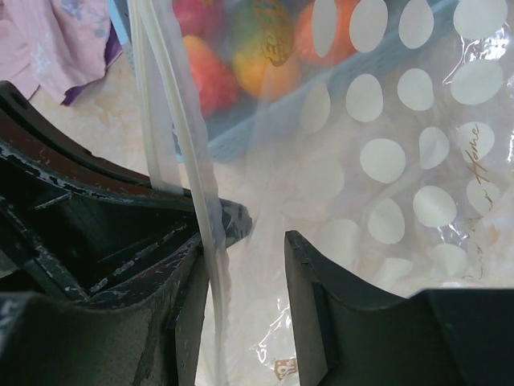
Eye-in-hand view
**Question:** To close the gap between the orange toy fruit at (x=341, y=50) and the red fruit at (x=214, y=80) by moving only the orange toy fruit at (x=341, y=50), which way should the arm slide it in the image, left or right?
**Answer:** left

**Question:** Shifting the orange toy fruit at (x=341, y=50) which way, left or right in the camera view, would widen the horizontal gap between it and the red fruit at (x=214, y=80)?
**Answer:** right

